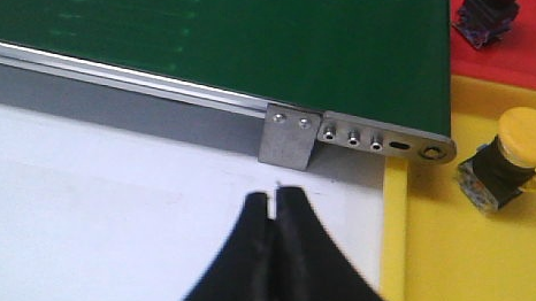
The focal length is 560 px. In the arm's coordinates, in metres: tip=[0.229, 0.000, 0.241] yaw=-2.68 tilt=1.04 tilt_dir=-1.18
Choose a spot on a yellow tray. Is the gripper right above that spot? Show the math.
Yellow tray: pixel (515, 278)
Spot straight below the gripper: below the picture
Error right in the picture ≈ 0.172 m
Error up in the picture ≈ 0.075 m
Picture right, in the arm's axes = (cos(yaw), sin(yaw)) = (cos(-2.68), sin(-2.68)) = (-0.895, -0.445)
Picture up, in the arm's axes = (-sin(yaw), cos(yaw)) = (0.445, -0.895)
Move = error right × picture right + error up × picture up = 0.172 × (-0.895, -0.445) + 0.075 × (0.445, -0.895) = (-0.121, -0.144) m
New position = tip + move = (0.229, 0.000) + (-0.121, -0.144) = (0.108, -0.144) m
Length of the move = √((-0.121)² + (-0.144)²) = 0.188 m
Lined up (within 0.02 m)? 0.188 ≥ 0.02, so no
